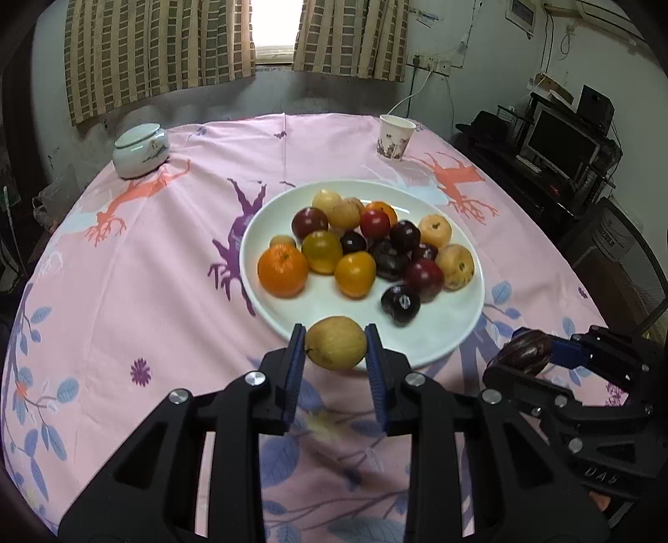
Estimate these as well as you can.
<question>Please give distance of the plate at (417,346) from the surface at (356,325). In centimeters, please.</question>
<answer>distance from the plate at (417,346) to the surface at (356,325) is roughly 12.4 centimeters</answer>
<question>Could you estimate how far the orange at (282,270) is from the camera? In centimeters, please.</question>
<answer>The camera sees the orange at (282,270) at a depth of 21.4 centimeters.</answer>
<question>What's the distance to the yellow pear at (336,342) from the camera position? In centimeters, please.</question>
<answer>The distance from the camera to the yellow pear at (336,342) is 10.4 centimeters.</answer>
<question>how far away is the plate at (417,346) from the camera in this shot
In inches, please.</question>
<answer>Relative to the camera, the plate at (417,346) sits at a depth of 8.3 inches.</answer>
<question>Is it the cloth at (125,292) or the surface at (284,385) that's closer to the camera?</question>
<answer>Of the cloth at (125,292) and the surface at (284,385), the camera is closer to the surface at (284,385).</answer>
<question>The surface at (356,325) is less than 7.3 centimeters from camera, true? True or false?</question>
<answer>false</answer>
